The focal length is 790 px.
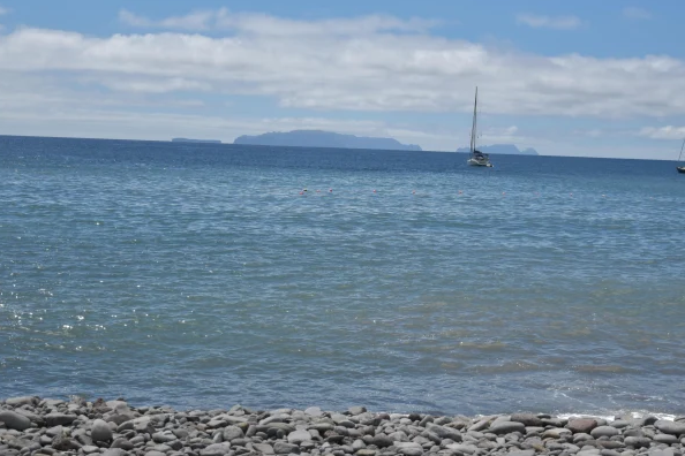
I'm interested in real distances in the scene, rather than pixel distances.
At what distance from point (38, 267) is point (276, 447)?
1259cm

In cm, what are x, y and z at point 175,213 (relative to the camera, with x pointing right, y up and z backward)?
(-660, 57, -3113)

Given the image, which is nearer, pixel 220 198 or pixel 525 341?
pixel 525 341

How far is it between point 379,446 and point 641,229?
90.6 feet

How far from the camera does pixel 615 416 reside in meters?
9.57

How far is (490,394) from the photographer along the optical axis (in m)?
10.6

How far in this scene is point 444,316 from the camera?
48.5 ft

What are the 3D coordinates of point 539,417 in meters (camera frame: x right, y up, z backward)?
(2.19, -2.11, -8.71)

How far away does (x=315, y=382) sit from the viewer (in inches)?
427

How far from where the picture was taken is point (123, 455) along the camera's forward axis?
7248 mm

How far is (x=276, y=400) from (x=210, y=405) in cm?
85

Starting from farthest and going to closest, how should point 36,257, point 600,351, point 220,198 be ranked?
point 220,198
point 36,257
point 600,351

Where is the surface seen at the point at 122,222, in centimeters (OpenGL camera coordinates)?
(-757, 18, -2708)

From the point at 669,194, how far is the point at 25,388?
63351mm

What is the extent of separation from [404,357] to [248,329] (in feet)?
9.38

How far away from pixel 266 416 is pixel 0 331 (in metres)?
6.29

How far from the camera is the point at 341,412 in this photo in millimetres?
9174

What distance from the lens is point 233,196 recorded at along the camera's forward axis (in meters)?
42.7

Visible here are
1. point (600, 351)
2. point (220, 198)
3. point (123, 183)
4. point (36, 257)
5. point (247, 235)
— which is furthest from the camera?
point (123, 183)

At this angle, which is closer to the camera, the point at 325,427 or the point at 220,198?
the point at 325,427

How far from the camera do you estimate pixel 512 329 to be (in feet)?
45.5

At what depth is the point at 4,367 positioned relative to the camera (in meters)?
11.1

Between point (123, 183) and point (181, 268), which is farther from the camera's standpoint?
point (123, 183)
